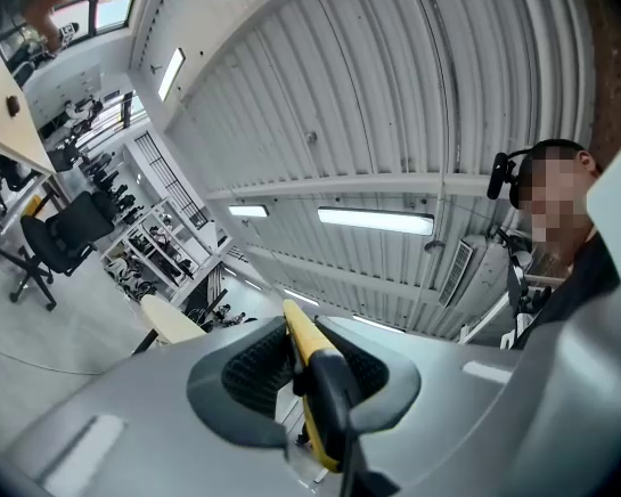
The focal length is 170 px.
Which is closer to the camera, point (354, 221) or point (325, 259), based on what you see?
point (354, 221)

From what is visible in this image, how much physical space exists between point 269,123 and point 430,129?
1.740 meters

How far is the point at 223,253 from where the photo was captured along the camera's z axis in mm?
4603

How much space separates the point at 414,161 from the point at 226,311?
7.859m

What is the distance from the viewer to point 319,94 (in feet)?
4.124

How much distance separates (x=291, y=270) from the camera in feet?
16.276

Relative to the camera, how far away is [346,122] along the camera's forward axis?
137.4cm

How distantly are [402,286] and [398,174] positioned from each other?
1.960 metres

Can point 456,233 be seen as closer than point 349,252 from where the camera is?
Yes

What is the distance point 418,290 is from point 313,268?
2.064m

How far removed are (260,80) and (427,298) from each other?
12.247 feet

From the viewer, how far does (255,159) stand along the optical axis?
7.644 feet

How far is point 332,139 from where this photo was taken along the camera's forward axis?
62.44 inches

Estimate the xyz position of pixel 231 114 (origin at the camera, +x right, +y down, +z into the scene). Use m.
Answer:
(-1.092, -1.876, 1.847)

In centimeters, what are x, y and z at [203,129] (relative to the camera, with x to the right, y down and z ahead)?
(-192.5, -213.4, 232.9)

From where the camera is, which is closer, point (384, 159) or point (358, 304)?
point (384, 159)

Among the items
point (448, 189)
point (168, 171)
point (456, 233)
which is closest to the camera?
point (448, 189)

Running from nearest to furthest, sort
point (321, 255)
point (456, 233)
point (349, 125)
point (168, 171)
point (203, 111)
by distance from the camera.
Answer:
point (349, 125)
point (456, 233)
point (203, 111)
point (321, 255)
point (168, 171)

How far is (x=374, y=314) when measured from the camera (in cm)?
429.7

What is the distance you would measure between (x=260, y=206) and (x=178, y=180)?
8559 mm

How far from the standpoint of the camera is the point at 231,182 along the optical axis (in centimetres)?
313.6

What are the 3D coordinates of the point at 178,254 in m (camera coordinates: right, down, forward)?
(-6.163, 0.409, 6.783)

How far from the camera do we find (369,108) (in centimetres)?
118.3
